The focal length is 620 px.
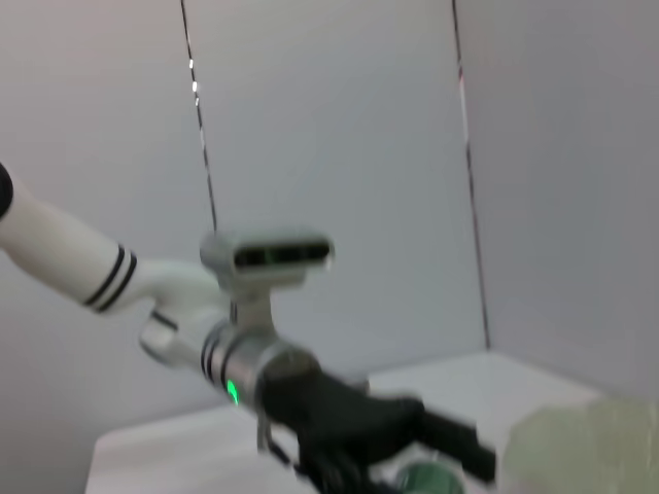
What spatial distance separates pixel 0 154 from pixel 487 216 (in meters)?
0.676

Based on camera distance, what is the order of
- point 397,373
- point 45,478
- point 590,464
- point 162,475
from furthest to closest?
point 397,373
point 45,478
point 162,475
point 590,464

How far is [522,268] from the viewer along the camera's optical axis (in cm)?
88.4

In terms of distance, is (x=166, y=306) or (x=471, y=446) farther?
(x=166, y=306)

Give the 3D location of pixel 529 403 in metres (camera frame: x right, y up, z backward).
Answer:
(0.233, -0.187, -0.756)

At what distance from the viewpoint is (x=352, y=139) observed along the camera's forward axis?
922 millimetres

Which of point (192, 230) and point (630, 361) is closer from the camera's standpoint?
point (630, 361)

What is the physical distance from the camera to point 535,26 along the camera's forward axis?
2.553 ft

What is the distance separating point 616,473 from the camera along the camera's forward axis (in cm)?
49.0

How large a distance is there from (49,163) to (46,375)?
0.910 ft

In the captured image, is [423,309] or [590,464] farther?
[423,309]

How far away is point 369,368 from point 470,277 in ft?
0.708

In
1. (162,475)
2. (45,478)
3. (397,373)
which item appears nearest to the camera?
(162,475)

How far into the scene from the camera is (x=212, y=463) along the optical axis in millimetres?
693

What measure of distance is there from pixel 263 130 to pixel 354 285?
0.266 metres

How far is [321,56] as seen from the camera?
900 mm

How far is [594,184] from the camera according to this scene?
28.52 inches

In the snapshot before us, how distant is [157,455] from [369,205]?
45.0 cm

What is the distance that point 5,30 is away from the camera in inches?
31.12

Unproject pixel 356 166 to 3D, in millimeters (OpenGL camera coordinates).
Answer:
(30, 123, -928)

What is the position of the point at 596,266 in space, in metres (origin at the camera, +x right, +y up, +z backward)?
(0.307, -0.021, -0.741)

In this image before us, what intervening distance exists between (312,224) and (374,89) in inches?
8.70

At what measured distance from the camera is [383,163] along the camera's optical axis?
3.075 feet
